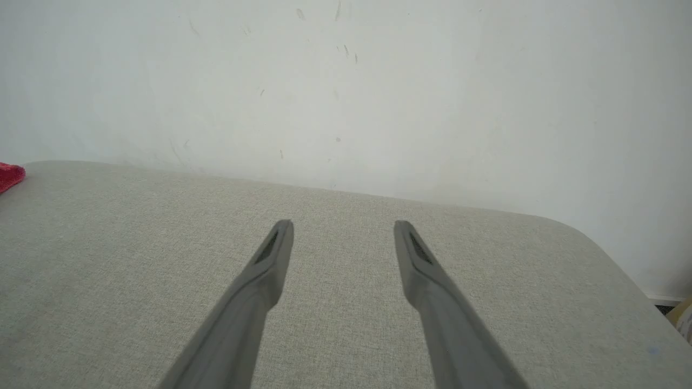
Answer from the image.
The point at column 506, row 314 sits 25.7 cm from the camera.
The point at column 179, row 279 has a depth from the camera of 26.2 cm.
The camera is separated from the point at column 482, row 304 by 26.4 cm.
